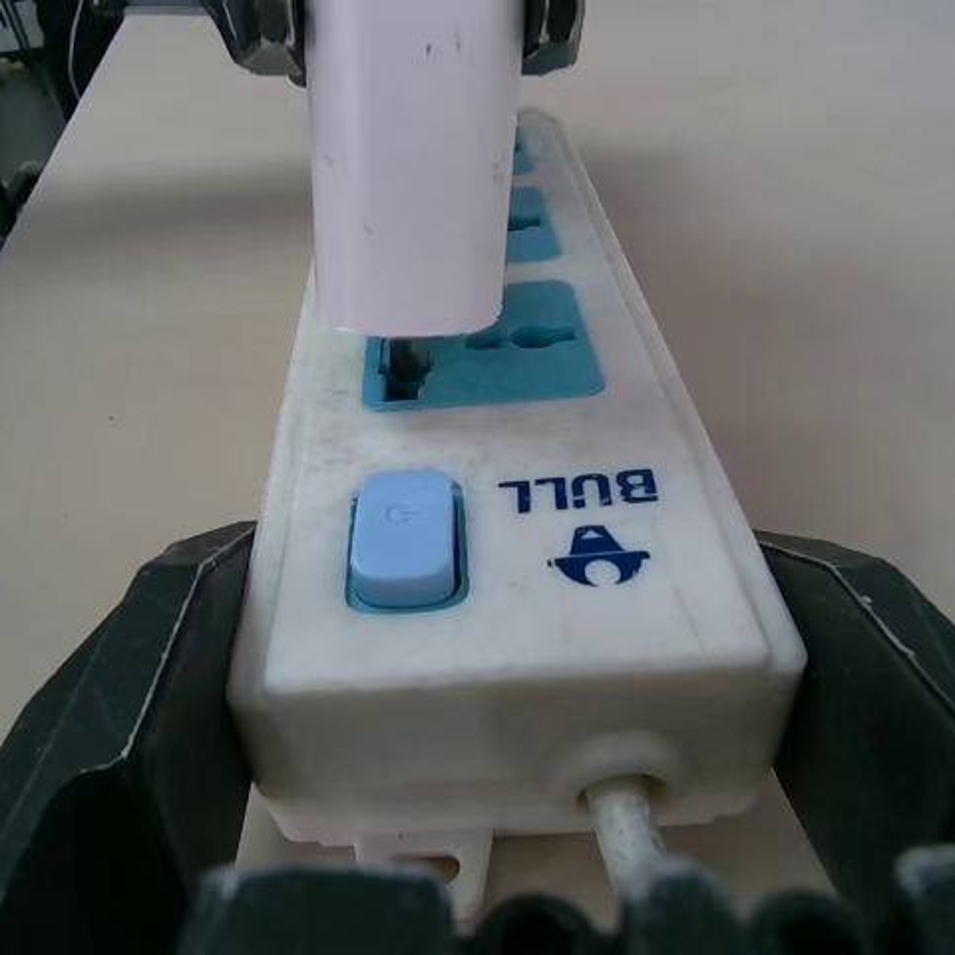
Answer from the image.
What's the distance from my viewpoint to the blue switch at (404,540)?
8 centimeters.
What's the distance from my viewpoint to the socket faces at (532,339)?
11 centimeters.
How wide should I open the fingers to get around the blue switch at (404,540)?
1 centimeter.
